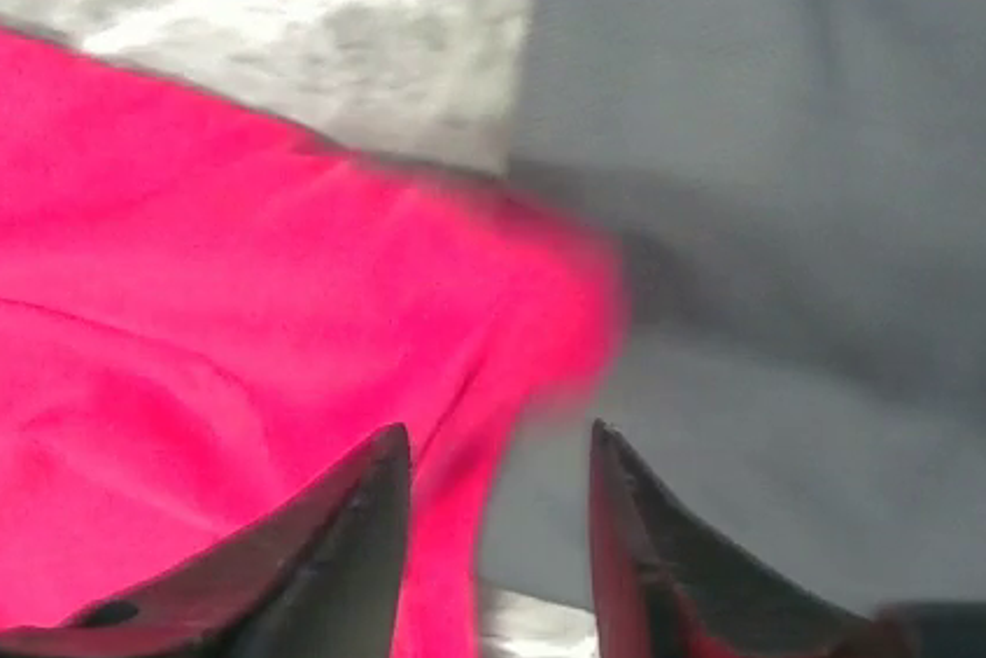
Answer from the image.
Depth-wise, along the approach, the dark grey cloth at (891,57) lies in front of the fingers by 6 cm.
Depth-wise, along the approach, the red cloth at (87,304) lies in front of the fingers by 7 cm.
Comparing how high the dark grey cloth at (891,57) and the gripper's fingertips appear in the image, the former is higher.
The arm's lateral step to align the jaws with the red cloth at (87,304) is 11 cm left.
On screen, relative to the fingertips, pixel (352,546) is lower.
